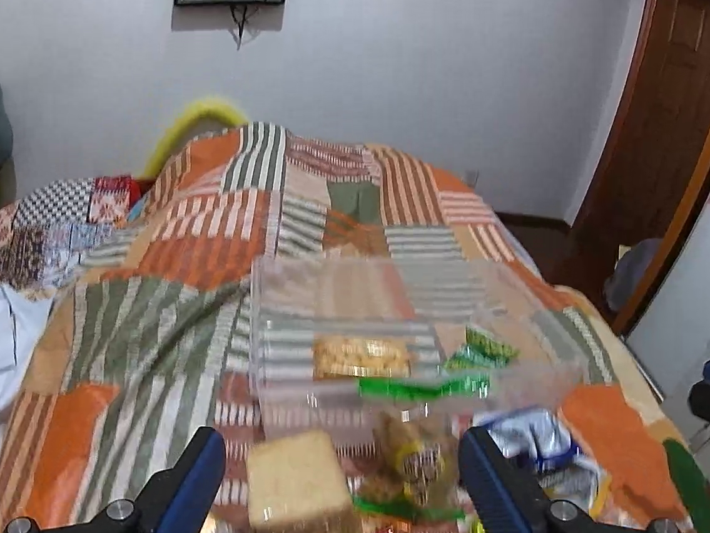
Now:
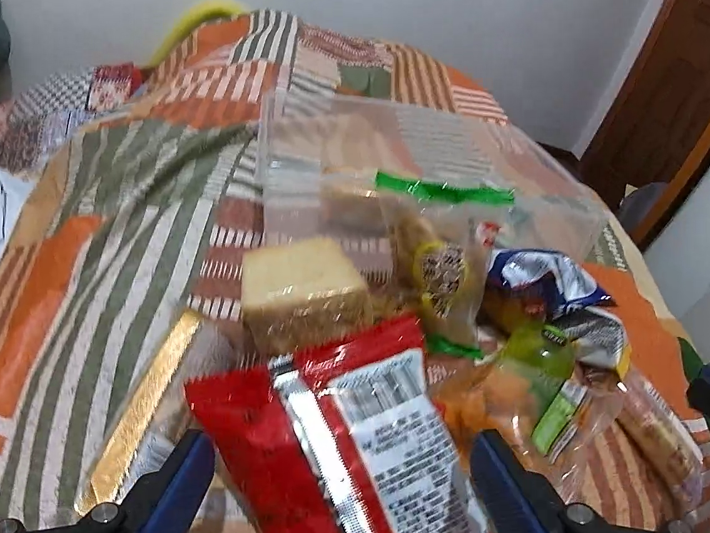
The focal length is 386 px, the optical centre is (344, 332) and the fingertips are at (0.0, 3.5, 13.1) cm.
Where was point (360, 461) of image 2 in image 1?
out of view
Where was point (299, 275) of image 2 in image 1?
[296, 486]
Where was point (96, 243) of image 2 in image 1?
[110, 416]
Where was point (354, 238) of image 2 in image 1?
[346, 410]
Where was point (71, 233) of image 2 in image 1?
[85, 400]
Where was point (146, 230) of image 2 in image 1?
[156, 407]
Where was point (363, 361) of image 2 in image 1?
out of view
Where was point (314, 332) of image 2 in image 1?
out of view
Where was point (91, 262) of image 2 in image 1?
[108, 433]
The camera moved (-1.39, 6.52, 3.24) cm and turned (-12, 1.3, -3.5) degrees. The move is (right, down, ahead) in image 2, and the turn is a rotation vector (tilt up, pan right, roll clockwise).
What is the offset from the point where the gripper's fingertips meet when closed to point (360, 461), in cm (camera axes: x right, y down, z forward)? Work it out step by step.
Match in image 1: out of view, so can't triangulate
Depth by eye: about 12.0 cm
Right of the camera: about 0.5 cm
Down from the camera: about 4.2 cm
Offset = (right, down, depth) - fingertips = (0.5, 4.2, 12.0) - (0.0, 3.5, 13.1) = (0.5, 0.7, -1.1) cm
Between the fingers? yes
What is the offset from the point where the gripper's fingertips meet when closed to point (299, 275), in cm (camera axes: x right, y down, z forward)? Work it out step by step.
Match in image 1: (296, 486)
Lens distortion: too large to triangulate
Depth by eye: about 17.5 cm
Right of the camera = (x - centre x) * depth / focal length = (299 - 344) * 17.5 / 386 = -2.0 cm
Down from the camera = (y - centre y) * depth / focal length = (275 - 332) * 17.5 / 386 = -2.6 cm
Offset = (right, down, depth) - fingertips = (-2.0, -2.6, 17.5) - (0.0, 3.5, 13.1) = (-2.0, -6.1, 4.4) cm
Between the fingers? no
